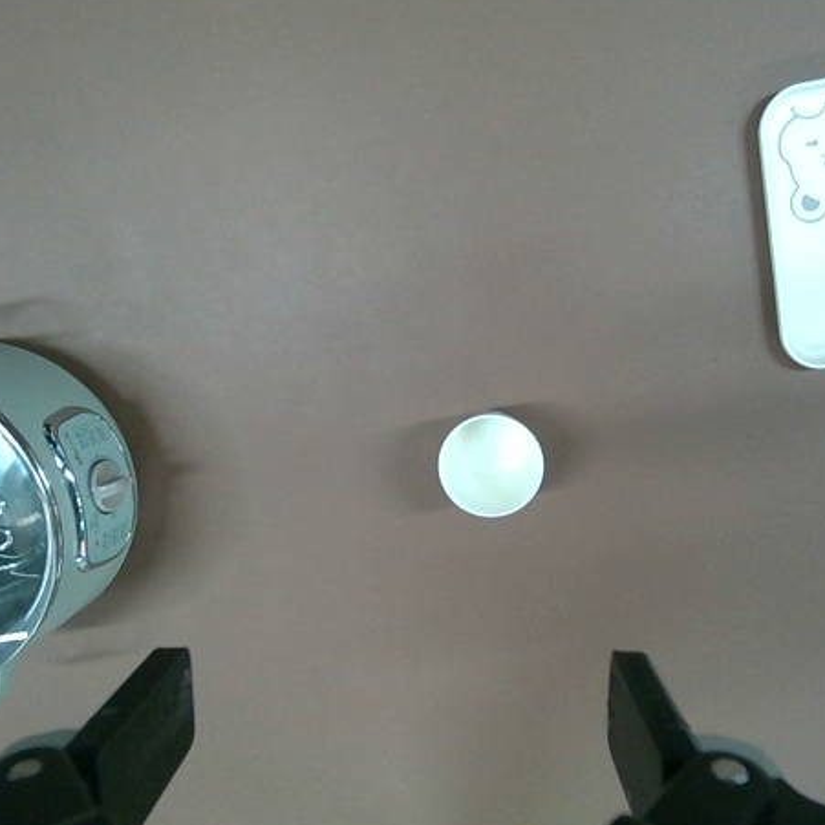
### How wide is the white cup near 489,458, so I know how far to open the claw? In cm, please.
8.8 centimeters

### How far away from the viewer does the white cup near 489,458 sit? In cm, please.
59.9 centimeters

